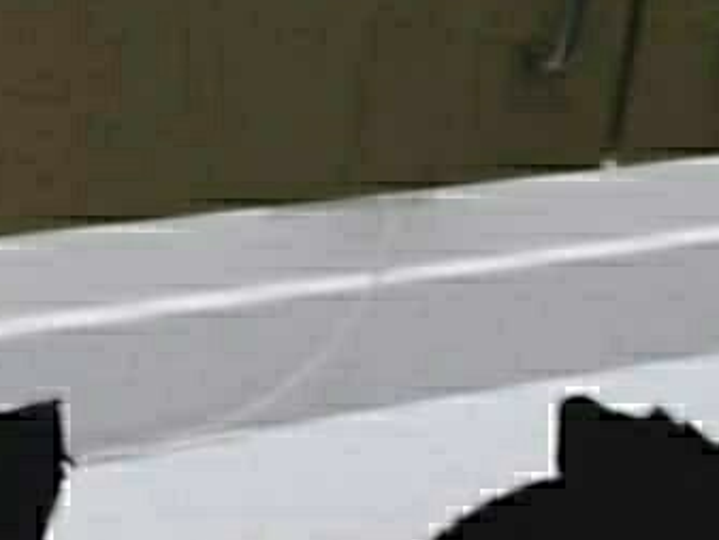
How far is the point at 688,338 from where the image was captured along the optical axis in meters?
0.914

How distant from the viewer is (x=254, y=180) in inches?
17.82

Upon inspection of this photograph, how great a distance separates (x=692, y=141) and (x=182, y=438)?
1.320 feet

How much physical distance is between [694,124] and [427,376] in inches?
15.00

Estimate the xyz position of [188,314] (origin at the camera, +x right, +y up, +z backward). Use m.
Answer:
(-0.093, -0.024, -0.774)

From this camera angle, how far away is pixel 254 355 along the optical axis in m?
0.804

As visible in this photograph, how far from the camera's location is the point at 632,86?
487mm

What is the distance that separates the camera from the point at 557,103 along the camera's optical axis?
48.0 centimetres

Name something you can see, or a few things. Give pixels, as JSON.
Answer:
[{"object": "cabinet", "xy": [69, 33]}]

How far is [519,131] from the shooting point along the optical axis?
1.568ft

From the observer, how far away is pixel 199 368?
79.4 centimetres

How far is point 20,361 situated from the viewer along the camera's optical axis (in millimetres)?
748

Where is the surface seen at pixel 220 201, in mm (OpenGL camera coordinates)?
(-43, 21, -446)
